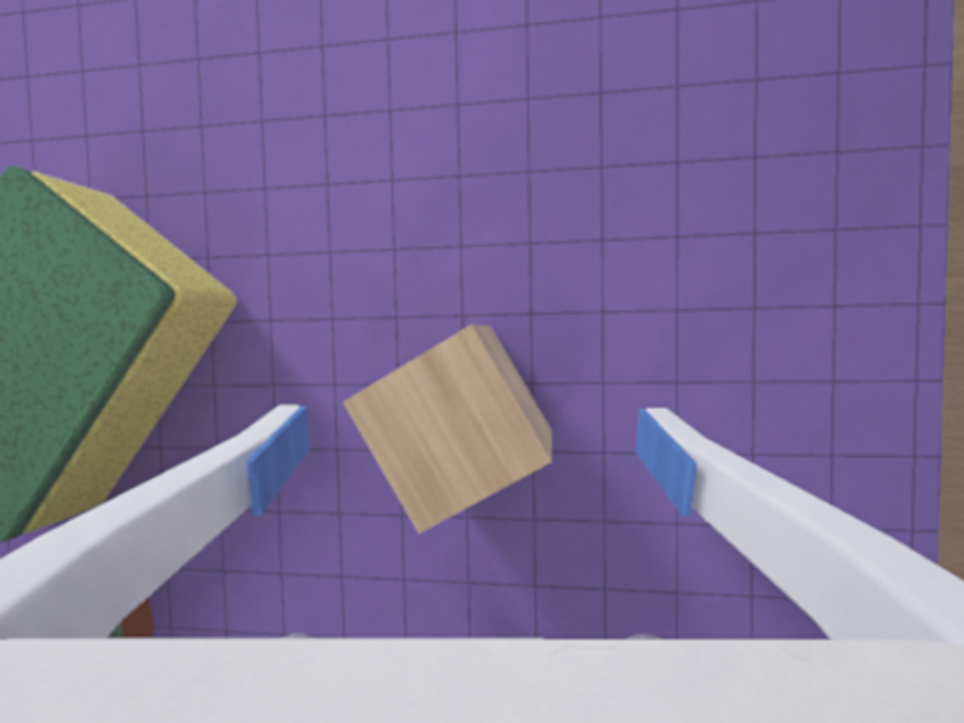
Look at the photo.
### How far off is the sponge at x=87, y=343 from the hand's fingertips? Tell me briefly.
From the fingertips, the distance to the sponge at x=87, y=343 comes to 5.1 inches.

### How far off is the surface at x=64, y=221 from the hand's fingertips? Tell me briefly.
From the fingertips, the distance to the surface at x=64, y=221 comes to 5.8 inches.

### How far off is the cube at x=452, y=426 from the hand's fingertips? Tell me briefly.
From the fingertips, the distance to the cube at x=452, y=426 comes to 0.5 inches.

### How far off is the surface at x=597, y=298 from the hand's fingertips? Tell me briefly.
From the fingertips, the distance to the surface at x=597, y=298 comes to 2.6 inches.

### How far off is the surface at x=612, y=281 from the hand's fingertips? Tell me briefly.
From the fingertips, the distance to the surface at x=612, y=281 comes to 2.9 inches.

